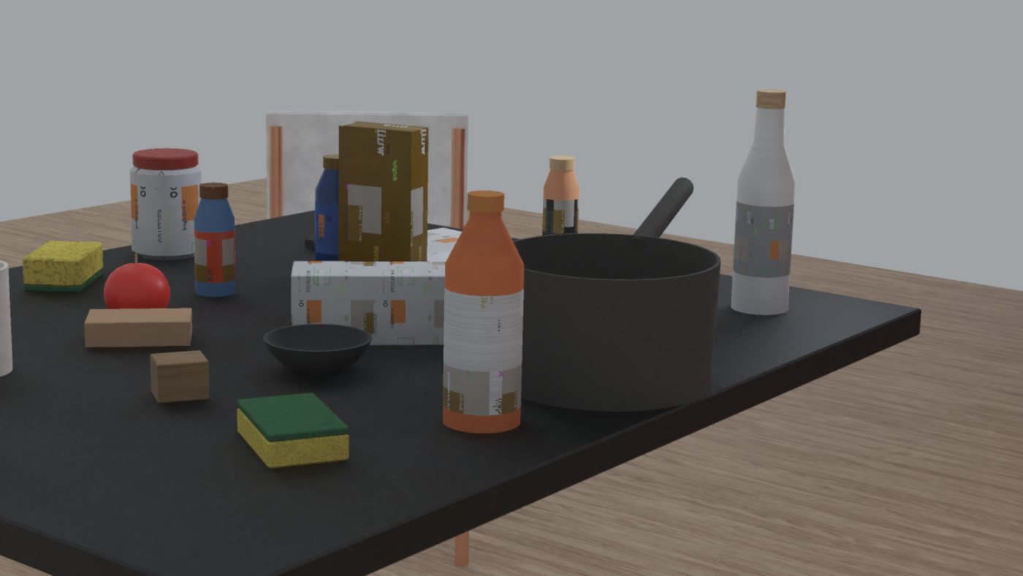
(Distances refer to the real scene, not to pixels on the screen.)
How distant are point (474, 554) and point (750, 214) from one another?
1869 millimetres

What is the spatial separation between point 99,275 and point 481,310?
0.692m

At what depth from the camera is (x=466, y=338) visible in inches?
55.69

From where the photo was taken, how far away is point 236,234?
219.5 cm

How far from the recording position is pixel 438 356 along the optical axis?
1.657m

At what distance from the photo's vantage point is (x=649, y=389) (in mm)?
1498

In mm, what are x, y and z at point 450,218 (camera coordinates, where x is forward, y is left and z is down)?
(3735, 129, -146)

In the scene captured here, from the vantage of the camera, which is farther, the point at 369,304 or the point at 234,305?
the point at 234,305

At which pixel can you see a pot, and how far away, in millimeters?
(619,319), 1476 millimeters

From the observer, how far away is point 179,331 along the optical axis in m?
1.667

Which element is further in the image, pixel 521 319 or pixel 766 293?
pixel 766 293

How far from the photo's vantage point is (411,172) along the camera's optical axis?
74.20 inches

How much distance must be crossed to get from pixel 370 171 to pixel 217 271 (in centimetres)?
19.6

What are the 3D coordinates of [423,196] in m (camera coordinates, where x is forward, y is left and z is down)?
(1.917, 0.096, -0.099)

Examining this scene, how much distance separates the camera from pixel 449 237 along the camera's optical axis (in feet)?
7.051

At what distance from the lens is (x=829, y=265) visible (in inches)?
249.92

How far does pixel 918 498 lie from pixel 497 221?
2.744 m

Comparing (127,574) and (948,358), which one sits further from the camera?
(948,358)

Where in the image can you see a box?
(382,192)
